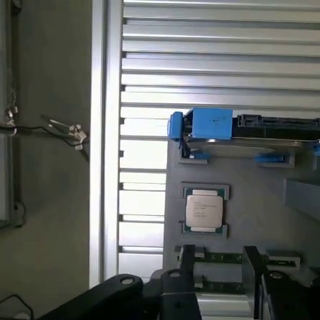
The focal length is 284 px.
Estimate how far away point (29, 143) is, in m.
1.17
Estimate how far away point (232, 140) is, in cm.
19.3
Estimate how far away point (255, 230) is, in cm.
34.1
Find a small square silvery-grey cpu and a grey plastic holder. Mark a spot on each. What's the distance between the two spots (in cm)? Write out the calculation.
Small square silvery-grey cpu: at (203, 209), depth ≈ 32.7 cm
Grey plastic holder: at (260, 208), depth ≈ 34.0 cm
Offset across the image ≈ 6.9 cm
Depth offset = 34.0 - 32.7 = 1.3 cm
Total distance = √(offset across the image² + depth offset²) = √(6.9² + 1.3²) = 7.0 cm
